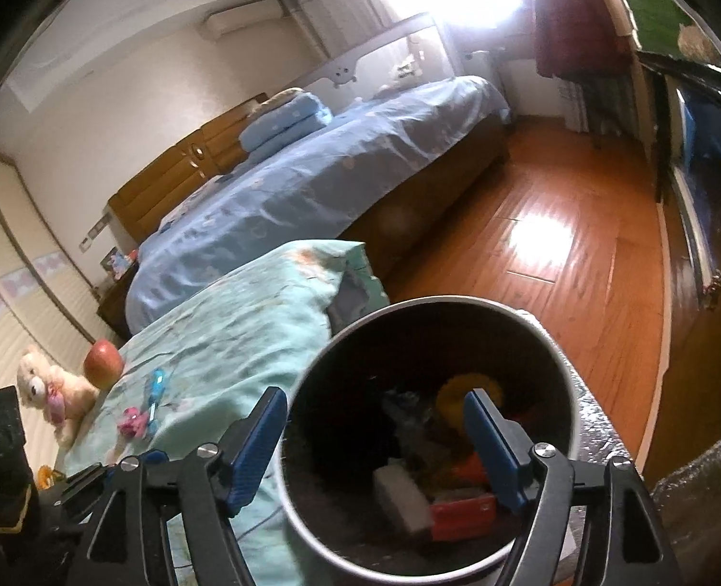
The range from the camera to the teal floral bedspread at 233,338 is 11 inches.
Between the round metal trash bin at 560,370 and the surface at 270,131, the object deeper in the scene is the surface at 270,131.
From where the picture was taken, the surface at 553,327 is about 25 inches away.
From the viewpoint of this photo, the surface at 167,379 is 12 inches away.
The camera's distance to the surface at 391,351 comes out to 10 inches.
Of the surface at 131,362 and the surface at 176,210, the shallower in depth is the surface at 131,362.
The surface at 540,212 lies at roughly 38 inches from the camera.
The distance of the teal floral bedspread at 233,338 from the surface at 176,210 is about 86 inches.
